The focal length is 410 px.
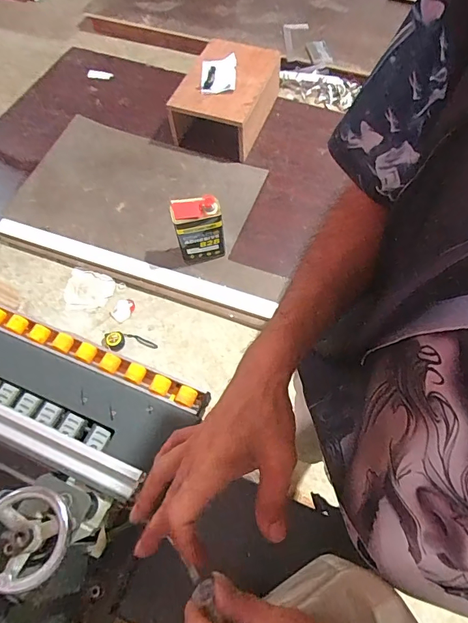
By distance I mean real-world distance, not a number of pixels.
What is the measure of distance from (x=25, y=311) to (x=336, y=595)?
151.3 cm

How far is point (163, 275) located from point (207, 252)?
188 mm

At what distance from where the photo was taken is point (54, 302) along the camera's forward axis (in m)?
1.557

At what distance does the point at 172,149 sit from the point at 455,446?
182.9 cm

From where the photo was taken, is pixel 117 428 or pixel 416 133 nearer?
pixel 416 133

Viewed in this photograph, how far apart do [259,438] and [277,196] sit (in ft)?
5.120

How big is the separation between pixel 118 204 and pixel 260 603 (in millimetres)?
1655

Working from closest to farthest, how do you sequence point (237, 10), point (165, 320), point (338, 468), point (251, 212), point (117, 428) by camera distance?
point (338, 468), point (117, 428), point (165, 320), point (251, 212), point (237, 10)

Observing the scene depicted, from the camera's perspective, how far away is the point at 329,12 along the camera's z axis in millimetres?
2311

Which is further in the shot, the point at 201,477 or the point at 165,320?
the point at 165,320

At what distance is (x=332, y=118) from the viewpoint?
202.7 cm

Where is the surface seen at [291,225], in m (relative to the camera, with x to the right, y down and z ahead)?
(0.232, -0.350, 1.646)

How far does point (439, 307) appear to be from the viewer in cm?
24.0

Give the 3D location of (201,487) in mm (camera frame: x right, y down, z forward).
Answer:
(-24, 127, 303)

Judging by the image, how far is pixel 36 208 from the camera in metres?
1.738

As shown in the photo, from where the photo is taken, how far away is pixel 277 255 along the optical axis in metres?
1.583

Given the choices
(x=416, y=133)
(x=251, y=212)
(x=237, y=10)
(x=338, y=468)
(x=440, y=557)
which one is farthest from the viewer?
(x=237, y=10)

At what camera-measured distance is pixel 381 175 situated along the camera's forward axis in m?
0.346

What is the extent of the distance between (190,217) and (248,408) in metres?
1.144

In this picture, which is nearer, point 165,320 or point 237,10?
point 165,320

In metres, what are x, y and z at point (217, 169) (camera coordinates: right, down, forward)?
(-0.073, -0.626, 1.791)

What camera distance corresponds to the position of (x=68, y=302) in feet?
5.074

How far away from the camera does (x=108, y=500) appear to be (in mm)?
436
